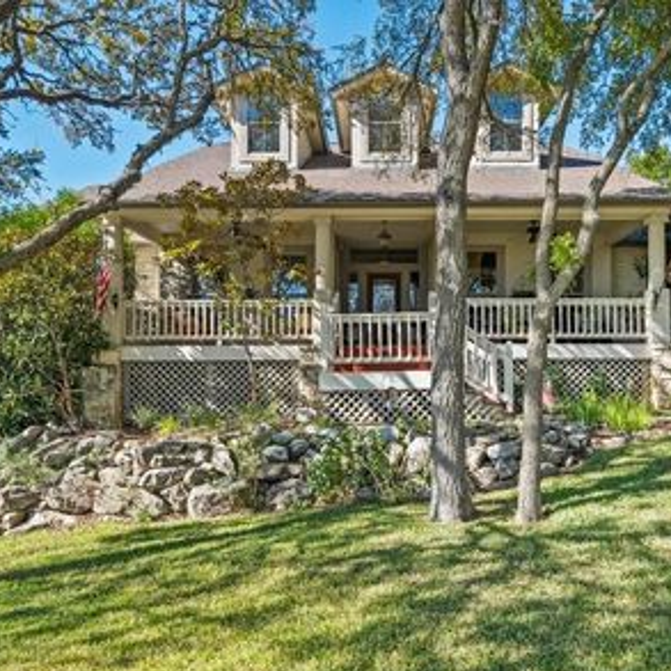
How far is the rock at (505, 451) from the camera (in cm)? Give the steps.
Edges: (485, 452), (520, 448)
Physical size ≈ 40.0 cm
Apparent size = √((520 − 485)² + (452 − 448)²) = 35 px
Focal length ≈ 760 px
Depth = focal length × physical size / apparent size = 760 × 40.0 / 35 = 868.6 cm
